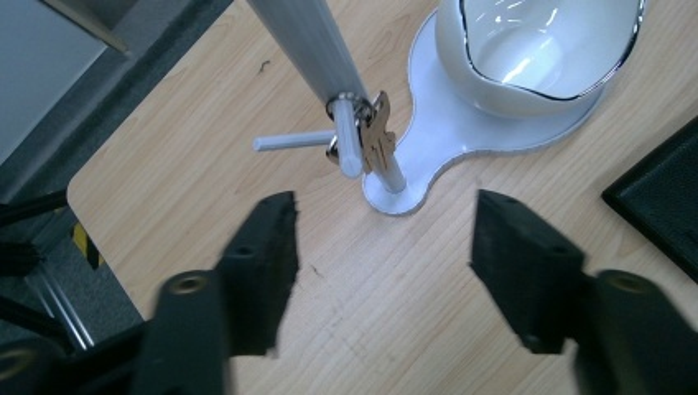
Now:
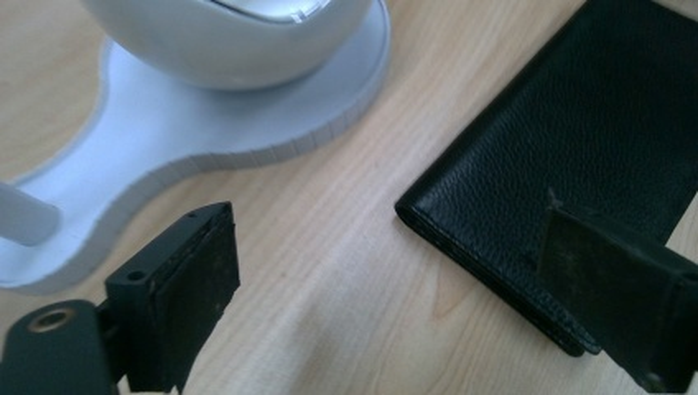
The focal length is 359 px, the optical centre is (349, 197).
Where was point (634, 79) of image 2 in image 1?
out of view
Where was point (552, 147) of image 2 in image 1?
out of view
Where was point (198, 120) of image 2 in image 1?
[477, 126]
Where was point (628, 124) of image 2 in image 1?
out of view
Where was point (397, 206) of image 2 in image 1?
[605, 193]
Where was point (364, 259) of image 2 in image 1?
[577, 219]
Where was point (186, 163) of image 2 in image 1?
[470, 153]
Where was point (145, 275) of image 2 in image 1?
on the gripper
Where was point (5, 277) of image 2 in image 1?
[386, 208]
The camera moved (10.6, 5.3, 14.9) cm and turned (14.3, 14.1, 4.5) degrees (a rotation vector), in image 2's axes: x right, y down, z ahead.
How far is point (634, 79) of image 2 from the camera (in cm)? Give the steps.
Same point in image 1: out of view, so can't triangulate
Depth by eye ≈ 17.9 cm
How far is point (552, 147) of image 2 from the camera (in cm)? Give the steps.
Same point in image 1: out of view, so can't triangulate
Depth by eye ≈ 16.4 cm
